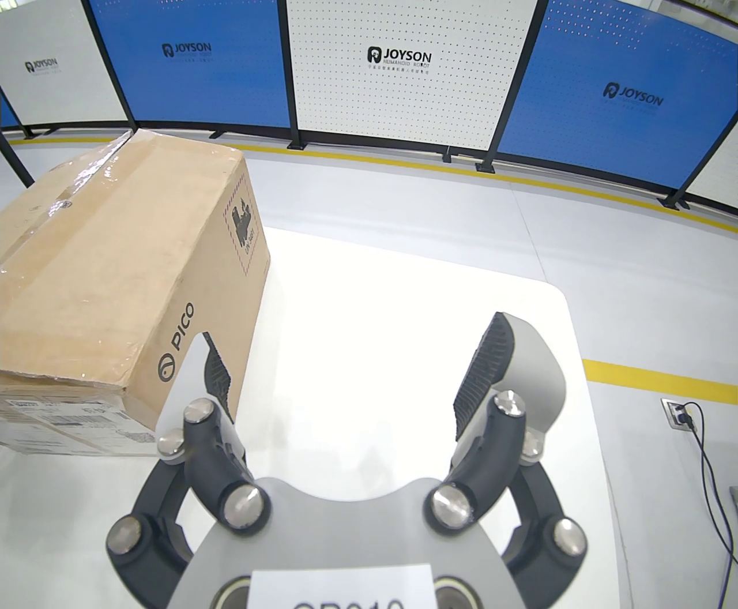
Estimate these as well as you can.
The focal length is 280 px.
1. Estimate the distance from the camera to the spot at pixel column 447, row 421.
31.0 centimetres
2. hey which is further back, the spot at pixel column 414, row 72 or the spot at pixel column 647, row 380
the spot at pixel column 414, row 72
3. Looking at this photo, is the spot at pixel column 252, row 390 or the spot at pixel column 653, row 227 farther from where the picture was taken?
the spot at pixel column 653, row 227
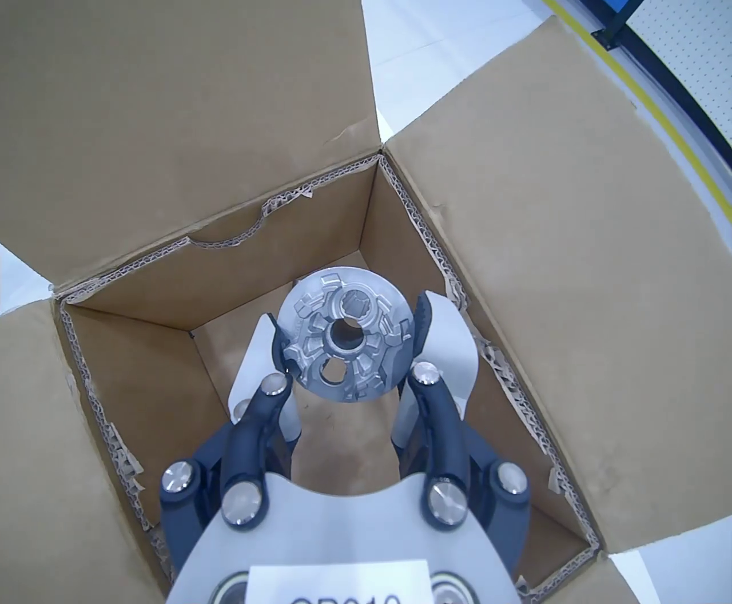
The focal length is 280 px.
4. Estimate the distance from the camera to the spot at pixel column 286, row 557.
5.8 centimetres
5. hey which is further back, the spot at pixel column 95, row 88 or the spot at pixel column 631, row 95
the spot at pixel column 631, row 95
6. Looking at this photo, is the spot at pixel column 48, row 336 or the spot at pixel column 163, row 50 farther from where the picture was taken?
the spot at pixel column 48, row 336
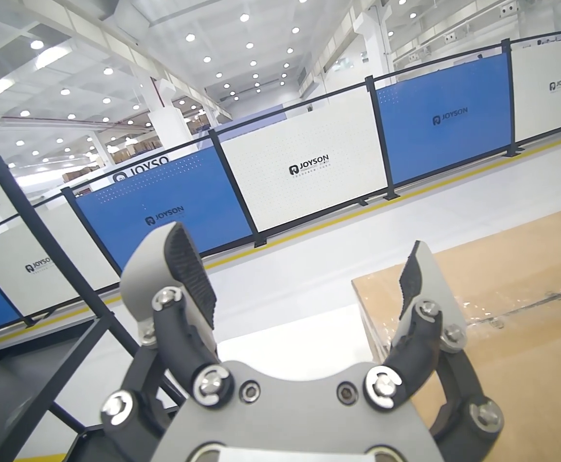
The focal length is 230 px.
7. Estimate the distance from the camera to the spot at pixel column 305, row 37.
526.2 centimetres
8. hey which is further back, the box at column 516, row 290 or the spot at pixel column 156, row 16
the spot at pixel column 156, row 16
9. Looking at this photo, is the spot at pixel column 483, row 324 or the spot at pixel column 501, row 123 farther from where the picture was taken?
the spot at pixel column 501, row 123
